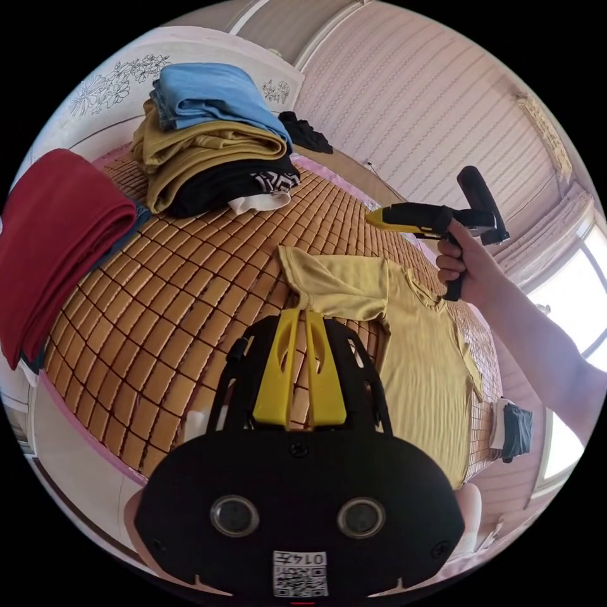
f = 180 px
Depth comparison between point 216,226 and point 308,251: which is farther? Point 308,251
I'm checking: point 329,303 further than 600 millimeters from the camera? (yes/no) No
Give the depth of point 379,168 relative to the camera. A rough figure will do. Approx. 1245 millimeters
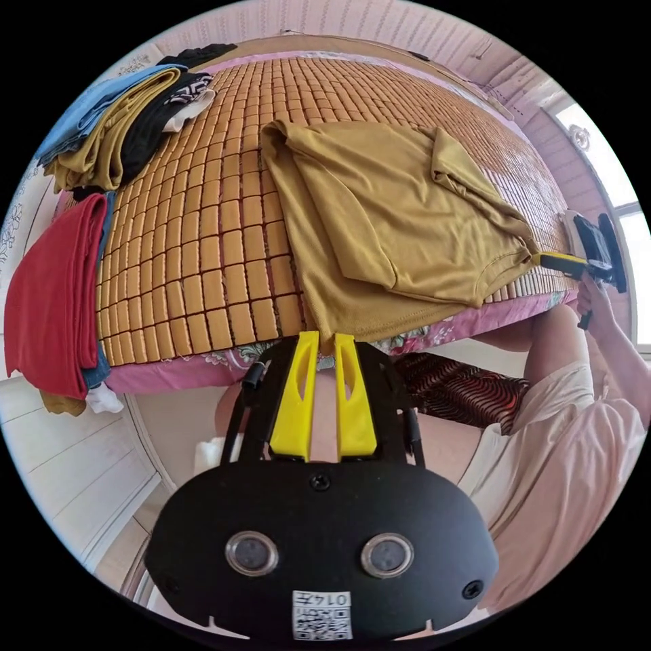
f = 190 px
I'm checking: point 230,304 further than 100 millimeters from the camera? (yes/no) Yes
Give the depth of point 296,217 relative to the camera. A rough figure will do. Approx. 180 millimeters
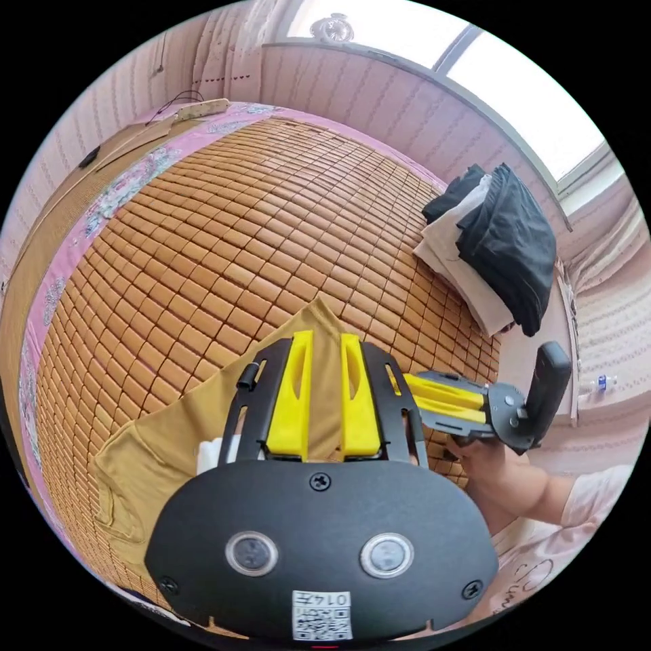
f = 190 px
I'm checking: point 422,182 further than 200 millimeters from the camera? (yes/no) Yes
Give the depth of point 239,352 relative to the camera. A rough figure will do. Approx. 199 millimeters
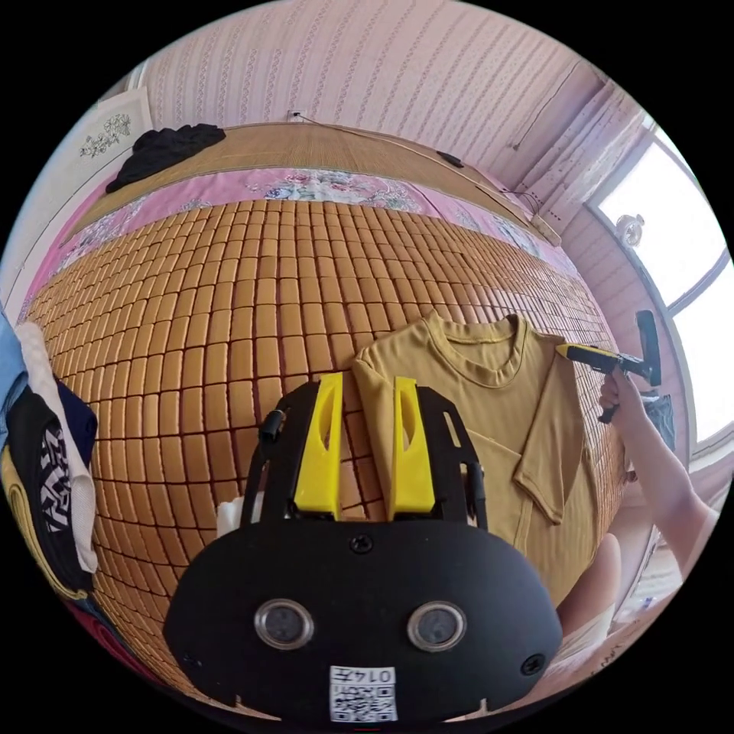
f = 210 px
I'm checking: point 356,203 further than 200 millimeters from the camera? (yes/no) Yes
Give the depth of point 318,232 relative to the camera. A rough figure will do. Approx. 273 millimeters
